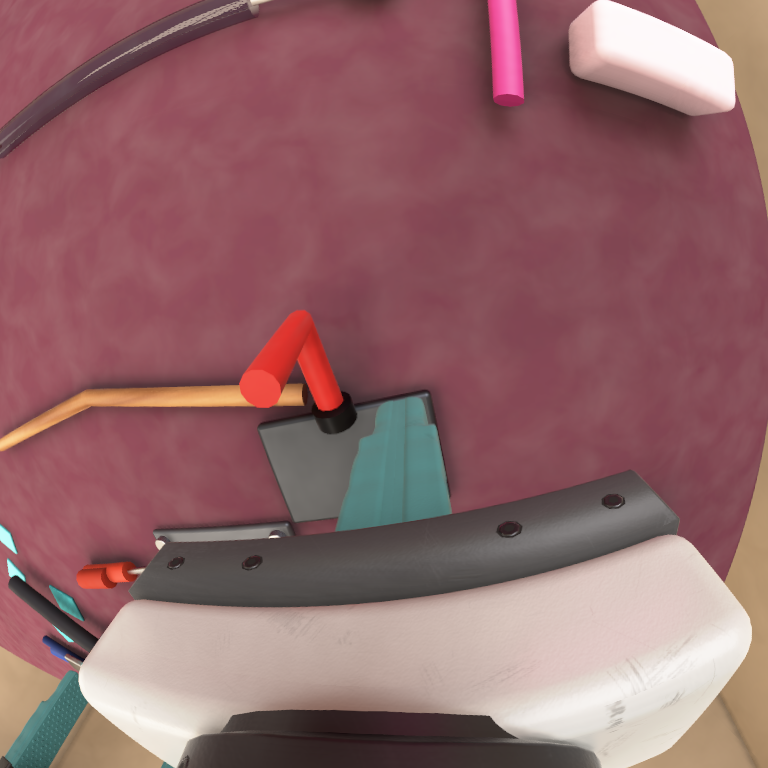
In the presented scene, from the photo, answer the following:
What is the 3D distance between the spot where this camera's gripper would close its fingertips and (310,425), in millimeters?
104

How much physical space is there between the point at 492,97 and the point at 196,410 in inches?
12.60

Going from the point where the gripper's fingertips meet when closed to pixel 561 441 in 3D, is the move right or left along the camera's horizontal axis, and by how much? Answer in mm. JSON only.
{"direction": "right", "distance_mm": 126}

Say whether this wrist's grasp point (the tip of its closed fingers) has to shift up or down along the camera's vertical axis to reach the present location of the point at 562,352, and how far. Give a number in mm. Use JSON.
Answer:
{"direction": "up", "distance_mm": 41}

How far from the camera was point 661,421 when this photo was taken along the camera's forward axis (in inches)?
10.30

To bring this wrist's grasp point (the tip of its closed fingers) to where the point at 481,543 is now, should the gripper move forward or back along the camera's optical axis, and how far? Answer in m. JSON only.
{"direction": "back", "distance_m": 0.123}

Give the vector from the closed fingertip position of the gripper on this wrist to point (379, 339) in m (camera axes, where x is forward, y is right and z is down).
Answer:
(0.074, -0.013, -0.048)

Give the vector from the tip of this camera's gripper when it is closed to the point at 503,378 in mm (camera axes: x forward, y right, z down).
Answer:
(76, 73, -22)

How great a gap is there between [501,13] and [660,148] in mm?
153

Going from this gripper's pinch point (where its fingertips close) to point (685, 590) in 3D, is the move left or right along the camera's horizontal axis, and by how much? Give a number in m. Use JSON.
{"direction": "right", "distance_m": 0.031}

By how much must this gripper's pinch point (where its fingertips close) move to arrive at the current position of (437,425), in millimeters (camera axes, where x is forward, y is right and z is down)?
(81, 27, 10)

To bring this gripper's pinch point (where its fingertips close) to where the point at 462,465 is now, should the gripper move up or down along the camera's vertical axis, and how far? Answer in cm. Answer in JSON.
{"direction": "down", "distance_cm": 4.3}

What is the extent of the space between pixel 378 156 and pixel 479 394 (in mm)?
177

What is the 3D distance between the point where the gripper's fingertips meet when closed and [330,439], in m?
0.100

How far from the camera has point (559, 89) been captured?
19.7 centimetres

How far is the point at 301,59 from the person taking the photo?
20.1 centimetres

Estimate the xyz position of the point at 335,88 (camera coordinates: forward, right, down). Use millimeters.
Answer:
(208, -33, -202)

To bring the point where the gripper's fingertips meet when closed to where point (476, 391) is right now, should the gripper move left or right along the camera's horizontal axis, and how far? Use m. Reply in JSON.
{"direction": "right", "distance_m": 0.055}

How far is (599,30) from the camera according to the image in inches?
5.28

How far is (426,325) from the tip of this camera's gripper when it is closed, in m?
0.092
